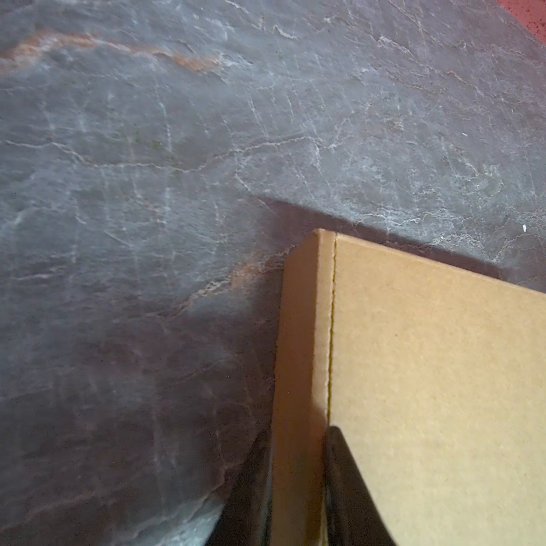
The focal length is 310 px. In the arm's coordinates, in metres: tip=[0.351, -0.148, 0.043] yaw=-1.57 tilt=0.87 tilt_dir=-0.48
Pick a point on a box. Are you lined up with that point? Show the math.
Box: at (454, 368)
Where the gripper would land, going straight down: (295, 448)
Gap right in the image ≈ 0.074 m
Gap up in the image ≈ 0.021 m
Image right, in the arm's axes = (cos(yaw), sin(yaw)) = (cos(-1.57), sin(-1.57)) = (0.001, -1.000)
Image up, in the arm's axes = (-sin(yaw), cos(yaw)) = (1.000, 0.001)
Move = gap right × image right + gap up × image up = 0.074 × (0.001, -1.000) + 0.021 × (1.000, 0.001) = (0.021, -0.074) m
Target = tip + move = (0.351, -0.148) + (0.021, -0.074) = (0.372, -0.222) m
Length of the move = √(0.021² + (-0.074)²) = 0.077 m
Lined up (within 0.02 m)? 0.077 ≥ 0.02, so no
